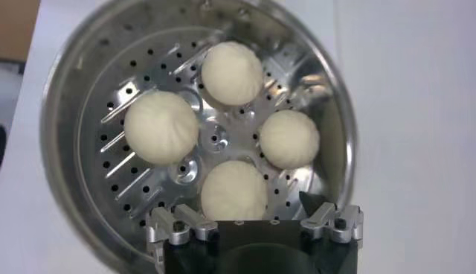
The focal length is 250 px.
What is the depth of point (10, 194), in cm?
33.3
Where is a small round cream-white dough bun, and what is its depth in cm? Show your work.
Location: (232, 69)
Edge pixels: (232, 42), (232, 105)
Size in the image = 105 - 42 = 63 px
True size: about 7.3 cm
Depth = focal length * true size / size in the image = 250 * 7.3 / 63 = 29.0 cm
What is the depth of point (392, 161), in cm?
44.5
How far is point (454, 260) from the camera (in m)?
0.368
